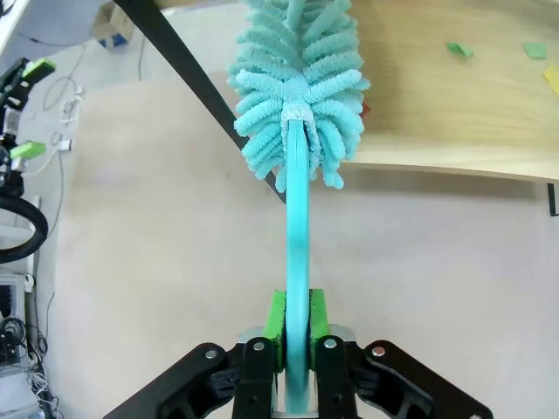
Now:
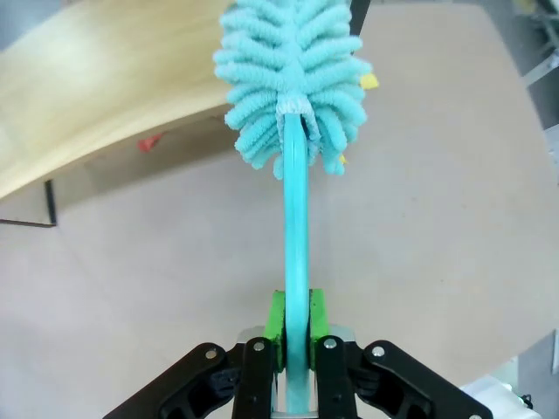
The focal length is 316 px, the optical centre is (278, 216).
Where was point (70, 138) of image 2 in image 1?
[464, 144]
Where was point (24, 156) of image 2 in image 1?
[393, 131]
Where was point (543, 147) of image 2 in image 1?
out of view
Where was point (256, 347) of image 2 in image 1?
on the gripper
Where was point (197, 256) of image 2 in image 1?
[447, 284]
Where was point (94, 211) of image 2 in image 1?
[350, 206]
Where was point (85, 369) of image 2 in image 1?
hidden
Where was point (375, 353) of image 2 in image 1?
on the gripper
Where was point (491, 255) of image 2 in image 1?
out of view
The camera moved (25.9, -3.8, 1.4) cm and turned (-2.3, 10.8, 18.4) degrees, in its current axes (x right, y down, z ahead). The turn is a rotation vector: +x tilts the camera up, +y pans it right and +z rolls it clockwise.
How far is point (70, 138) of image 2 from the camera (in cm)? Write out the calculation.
Same point in image 1: (464, 144)
Lens distortion: too large to triangulate
Depth by eye ≈ 22.4 cm
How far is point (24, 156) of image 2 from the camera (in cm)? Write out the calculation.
Same point in image 1: (393, 131)
Lens distortion: too large to triangulate
Depth by eye ≈ 22.4 cm
